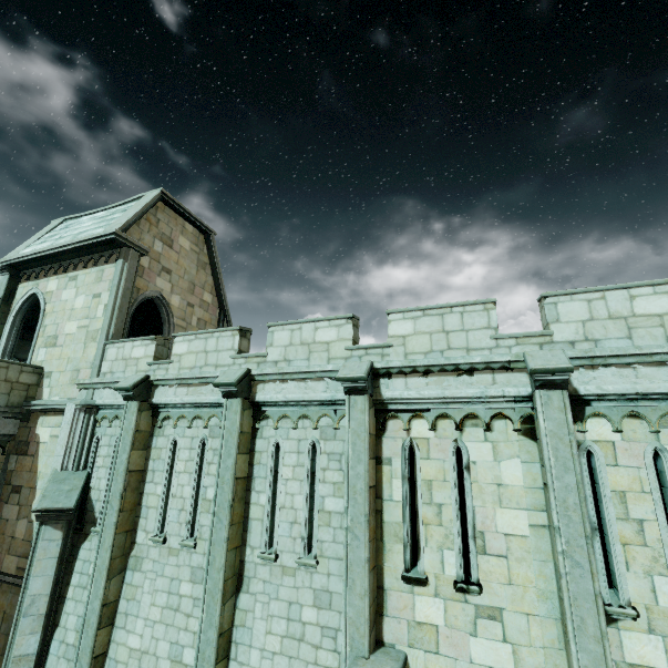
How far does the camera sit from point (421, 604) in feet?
21.6

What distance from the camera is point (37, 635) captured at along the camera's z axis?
886 cm

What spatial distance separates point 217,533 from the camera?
25.8 ft

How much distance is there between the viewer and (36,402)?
11530 mm

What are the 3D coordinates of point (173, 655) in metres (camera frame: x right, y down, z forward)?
(-3.57, 7.16, 7.87)

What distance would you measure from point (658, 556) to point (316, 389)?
6.64m

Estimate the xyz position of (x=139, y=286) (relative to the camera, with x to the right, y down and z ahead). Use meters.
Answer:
(-7.28, -1.76, 13.29)

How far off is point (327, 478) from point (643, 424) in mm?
6046

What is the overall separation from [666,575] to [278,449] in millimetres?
7408

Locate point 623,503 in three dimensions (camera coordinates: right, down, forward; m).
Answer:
(4.90, 2.88, 5.95)

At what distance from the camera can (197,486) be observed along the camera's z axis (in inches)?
361

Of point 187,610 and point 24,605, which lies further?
point 24,605

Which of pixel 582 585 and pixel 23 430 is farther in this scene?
pixel 23 430

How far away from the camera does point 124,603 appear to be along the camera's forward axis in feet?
28.7

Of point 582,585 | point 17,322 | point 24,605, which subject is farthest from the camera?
point 17,322

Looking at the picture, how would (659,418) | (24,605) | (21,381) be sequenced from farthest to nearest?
(21,381)
(24,605)
(659,418)

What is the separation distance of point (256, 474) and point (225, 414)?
5.33 ft

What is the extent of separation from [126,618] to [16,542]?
15.9 feet

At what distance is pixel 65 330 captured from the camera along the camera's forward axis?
12.6 meters

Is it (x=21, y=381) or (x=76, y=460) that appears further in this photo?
(x=21, y=381)

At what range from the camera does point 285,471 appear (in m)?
8.29

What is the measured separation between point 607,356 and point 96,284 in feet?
49.2

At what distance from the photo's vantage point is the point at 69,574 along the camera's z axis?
9640mm
